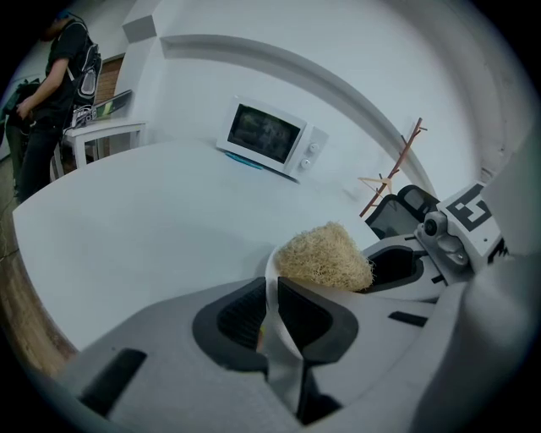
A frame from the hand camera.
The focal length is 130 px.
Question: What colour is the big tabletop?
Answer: The big tabletop is white.

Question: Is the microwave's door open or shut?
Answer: The microwave's door is shut.

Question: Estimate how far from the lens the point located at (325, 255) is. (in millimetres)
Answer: Approx. 102 millimeters

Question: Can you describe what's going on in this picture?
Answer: A gripper holds something pale over a large table, with a tan, fibrous-looking lump beside its fingers. A microwave sits at the far side of the table, and a wooden coat stand is in the background. At the left, someone in dark clothes stands near a smaller table.

